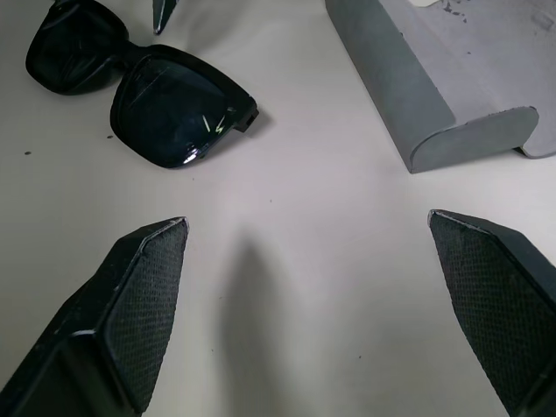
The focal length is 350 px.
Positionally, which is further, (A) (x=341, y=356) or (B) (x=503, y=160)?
(B) (x=503, y=160)

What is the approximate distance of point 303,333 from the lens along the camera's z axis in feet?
0.39

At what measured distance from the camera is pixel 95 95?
7.25 inches

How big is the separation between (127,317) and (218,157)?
4.36 inches

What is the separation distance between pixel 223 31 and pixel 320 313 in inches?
7.19

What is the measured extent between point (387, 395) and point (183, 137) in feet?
0.42

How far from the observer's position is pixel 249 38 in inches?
8.46

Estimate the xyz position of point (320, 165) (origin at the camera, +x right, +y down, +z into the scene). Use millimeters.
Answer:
(20, -20, 162)

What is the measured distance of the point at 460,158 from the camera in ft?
0.54

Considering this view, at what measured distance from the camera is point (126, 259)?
0.221 ft

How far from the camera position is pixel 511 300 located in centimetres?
6.6

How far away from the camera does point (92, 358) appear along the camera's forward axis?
0.182 feet

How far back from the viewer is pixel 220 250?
0.444 ft

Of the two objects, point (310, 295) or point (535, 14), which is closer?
point (310, 295)

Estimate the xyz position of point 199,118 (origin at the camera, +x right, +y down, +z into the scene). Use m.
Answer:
(-0.036, -0.041, 0.157)

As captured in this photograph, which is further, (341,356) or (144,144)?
(144,144)

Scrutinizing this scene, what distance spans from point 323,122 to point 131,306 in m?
0.14
